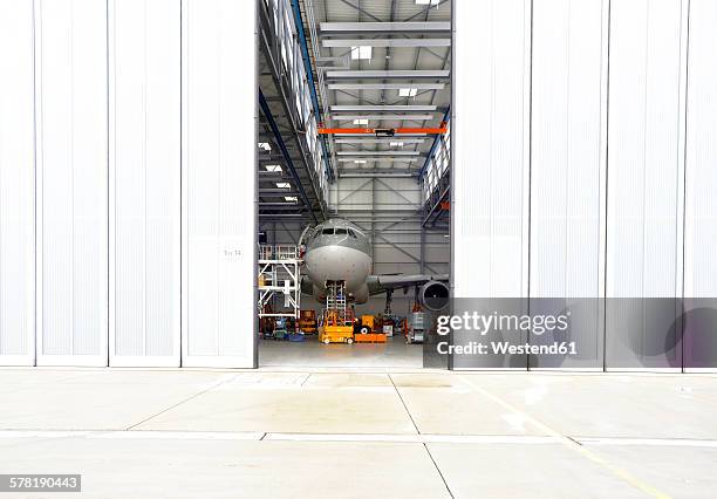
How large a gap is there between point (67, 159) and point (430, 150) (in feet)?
72.0

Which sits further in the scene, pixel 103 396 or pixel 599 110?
pixel 599 110

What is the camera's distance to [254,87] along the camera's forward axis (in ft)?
36.2

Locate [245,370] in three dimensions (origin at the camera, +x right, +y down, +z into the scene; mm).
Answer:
(-2721, 2919, 10641)

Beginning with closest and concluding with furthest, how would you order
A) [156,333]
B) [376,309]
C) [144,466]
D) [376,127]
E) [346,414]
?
1. [144,466]
2. [346,414]
3. [156,333]
4. [376,127]
5. [376,309]

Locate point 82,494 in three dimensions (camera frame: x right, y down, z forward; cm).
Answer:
(-252, 224, 403)

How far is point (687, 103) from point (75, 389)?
15.3 meters

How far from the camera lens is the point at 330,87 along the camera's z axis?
1981 cm

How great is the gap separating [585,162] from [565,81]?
6.82 feet

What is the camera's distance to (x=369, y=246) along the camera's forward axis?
20891 mm

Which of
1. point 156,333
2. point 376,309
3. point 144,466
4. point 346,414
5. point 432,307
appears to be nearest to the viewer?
point 144,466

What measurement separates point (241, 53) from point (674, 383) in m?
12.7

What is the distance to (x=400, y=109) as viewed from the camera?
21.7 metres

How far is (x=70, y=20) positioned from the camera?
11195 mm

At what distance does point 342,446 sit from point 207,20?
1053cm

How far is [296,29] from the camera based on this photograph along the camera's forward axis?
15.9 m

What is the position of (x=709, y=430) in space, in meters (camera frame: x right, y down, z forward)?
(5.02, 2.59, 6.32)

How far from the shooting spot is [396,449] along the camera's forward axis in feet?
17.2

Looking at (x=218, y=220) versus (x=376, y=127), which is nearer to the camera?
(x=218, y=220)

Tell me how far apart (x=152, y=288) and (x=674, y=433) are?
10.7 meters

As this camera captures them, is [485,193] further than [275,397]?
Yes

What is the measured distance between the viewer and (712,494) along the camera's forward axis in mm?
4180

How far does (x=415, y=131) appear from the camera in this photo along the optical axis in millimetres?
24219
